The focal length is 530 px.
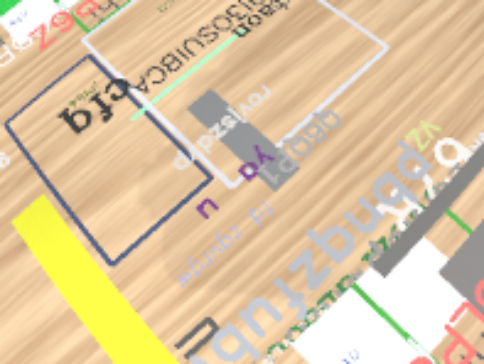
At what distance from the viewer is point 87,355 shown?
0.195 m

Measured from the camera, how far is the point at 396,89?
0.227m

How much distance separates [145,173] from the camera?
0.224 metres

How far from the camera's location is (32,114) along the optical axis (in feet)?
0.798

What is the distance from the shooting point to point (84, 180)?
0.740ft

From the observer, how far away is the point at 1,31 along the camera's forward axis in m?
0.270

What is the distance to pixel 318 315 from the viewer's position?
192mm
